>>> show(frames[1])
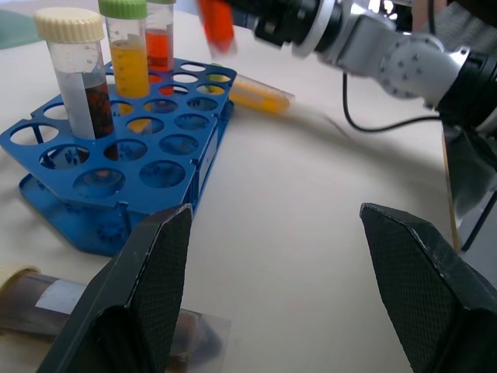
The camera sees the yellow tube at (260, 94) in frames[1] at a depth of 0.38 metres.
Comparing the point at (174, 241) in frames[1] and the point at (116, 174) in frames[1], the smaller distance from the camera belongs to the point at (174, 241) in frames[1].
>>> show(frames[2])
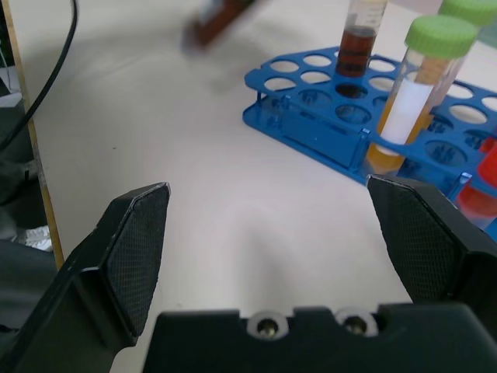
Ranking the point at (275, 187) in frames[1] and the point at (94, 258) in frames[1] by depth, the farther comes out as the point at (275, 187) in frames[1].
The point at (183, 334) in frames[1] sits 0.15 metres from the camera.
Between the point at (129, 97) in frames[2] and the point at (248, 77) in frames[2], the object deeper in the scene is the point at (129, 97) in frames[2].
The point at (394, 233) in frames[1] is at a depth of 0.08 metres.
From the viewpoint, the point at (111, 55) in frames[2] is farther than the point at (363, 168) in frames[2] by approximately 0.14 metres.
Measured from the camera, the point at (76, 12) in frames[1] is 0.18 metres away.
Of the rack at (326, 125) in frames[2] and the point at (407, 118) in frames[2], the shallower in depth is the point at (407, 118) in frames[2].
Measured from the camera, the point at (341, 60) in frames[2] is 0.27 metres away.
